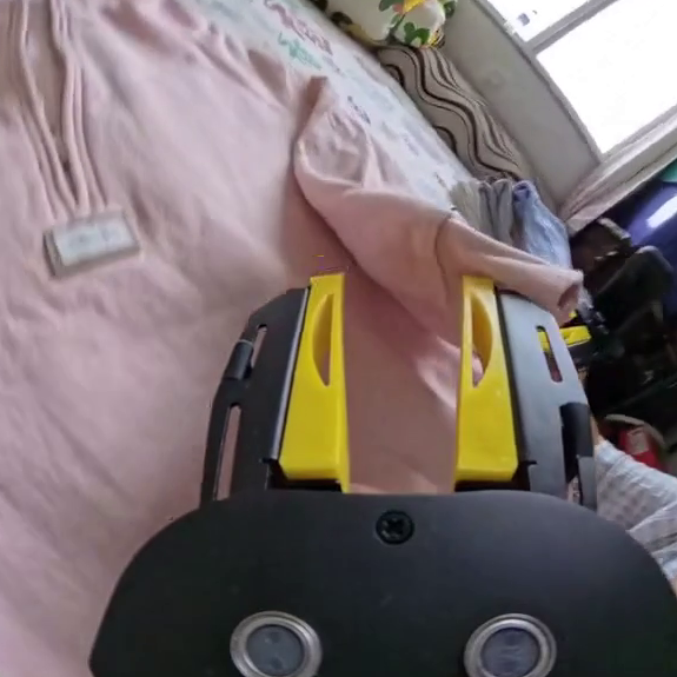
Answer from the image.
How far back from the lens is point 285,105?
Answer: 33.6 cm
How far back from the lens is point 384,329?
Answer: 27.2 cm
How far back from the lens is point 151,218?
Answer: 17.1 cm
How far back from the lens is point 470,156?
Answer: 108.4 cm
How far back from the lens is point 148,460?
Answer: 13.0 cm
